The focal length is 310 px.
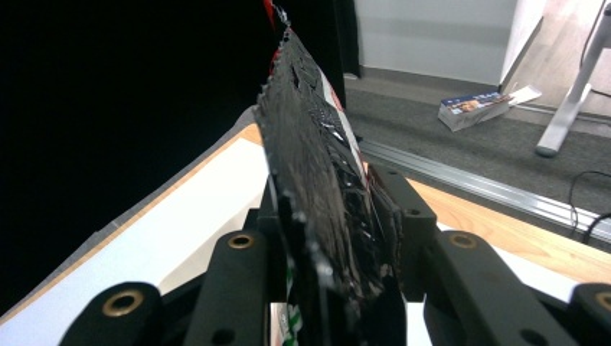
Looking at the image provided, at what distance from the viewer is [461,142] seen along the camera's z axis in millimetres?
1351

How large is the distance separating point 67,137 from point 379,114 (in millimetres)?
1335

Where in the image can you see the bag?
(317,188)

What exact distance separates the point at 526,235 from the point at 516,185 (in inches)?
37.06

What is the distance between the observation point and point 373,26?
167.8cm

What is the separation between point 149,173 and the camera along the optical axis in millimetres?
722

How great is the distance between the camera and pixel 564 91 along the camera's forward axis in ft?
4.701

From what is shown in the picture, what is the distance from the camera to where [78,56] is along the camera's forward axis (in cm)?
53.5

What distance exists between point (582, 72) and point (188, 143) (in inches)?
59.05

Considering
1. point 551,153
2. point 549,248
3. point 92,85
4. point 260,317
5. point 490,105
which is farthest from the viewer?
point 490,105

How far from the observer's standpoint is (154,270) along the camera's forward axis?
41.9cm

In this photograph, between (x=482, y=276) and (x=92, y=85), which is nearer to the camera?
(x=482, y=276)

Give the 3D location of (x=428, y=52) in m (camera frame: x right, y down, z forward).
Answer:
(0.628, -0.609, 1.583)

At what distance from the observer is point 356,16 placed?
66.97 inches

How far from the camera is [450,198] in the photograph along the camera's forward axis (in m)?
0.415

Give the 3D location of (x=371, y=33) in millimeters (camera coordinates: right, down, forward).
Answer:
(363, -763, 1718)

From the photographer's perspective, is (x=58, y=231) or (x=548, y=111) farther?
(x=548, y=111)

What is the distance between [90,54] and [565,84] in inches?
73.46
